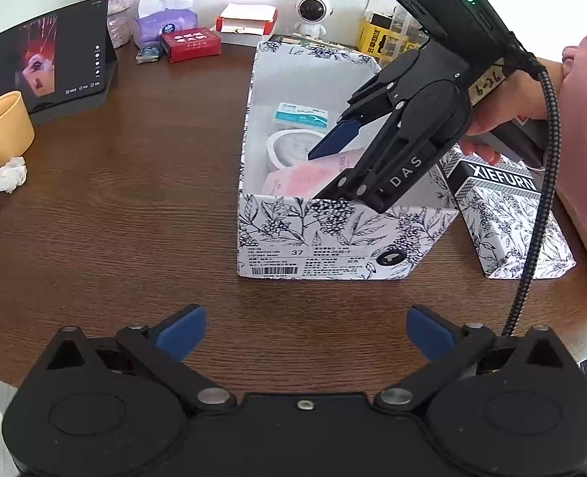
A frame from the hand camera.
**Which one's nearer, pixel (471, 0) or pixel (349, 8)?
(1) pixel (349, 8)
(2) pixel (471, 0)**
(2) pixel (471, 0)

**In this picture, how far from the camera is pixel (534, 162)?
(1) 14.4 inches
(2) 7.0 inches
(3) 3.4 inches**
(2) 7.0 inches

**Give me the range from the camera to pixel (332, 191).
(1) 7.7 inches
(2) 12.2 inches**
(1) 7.7 inches

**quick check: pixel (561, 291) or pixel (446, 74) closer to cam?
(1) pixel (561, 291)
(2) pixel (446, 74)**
(2) pixel (446, 74)

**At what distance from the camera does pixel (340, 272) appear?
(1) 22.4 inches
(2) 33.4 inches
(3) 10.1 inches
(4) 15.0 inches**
(3) 10.1 inches

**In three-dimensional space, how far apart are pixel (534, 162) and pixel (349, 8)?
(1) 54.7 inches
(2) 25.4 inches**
(2) 25.4 inches

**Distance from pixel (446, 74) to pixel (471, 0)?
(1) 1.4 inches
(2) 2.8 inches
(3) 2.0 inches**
(3) 2.0 inches

